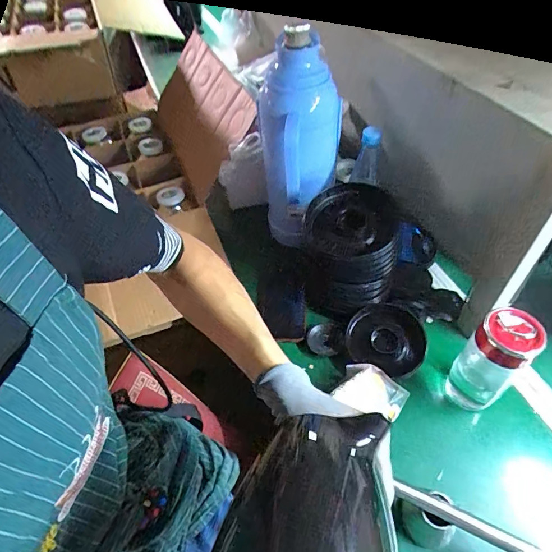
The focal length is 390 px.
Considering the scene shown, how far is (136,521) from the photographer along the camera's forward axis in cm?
38.5

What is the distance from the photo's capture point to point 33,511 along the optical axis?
257mm

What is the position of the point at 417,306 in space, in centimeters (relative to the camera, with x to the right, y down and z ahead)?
(23.6, 5.1, 65.1)

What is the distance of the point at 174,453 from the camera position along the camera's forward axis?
445 mm

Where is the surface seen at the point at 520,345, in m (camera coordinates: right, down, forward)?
(0.283, 0.080, 0.451)

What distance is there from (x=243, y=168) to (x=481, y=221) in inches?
17.67

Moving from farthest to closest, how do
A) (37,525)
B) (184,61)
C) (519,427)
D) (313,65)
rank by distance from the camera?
(184,61) → (519,427) → (313,65) → (37,525)

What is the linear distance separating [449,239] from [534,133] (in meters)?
0.231

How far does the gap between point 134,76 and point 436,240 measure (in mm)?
1611

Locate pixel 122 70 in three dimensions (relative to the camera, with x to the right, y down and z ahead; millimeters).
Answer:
(-683, -915, 1735)

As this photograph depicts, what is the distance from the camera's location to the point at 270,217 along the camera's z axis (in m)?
0.765

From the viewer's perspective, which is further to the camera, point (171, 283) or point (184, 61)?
point (184, 61)

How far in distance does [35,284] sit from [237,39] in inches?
37.59

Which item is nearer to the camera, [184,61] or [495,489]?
[495,489]

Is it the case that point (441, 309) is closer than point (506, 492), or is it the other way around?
point (506, 492)

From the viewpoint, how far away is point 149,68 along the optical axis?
1361mm

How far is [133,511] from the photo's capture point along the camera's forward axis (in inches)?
15.23

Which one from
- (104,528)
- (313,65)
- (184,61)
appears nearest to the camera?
(104,528)

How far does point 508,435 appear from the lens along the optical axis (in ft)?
1.812

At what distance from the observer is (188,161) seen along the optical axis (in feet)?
2.774

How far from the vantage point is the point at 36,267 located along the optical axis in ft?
0.746

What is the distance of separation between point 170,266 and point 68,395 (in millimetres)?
176

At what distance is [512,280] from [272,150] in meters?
0.409
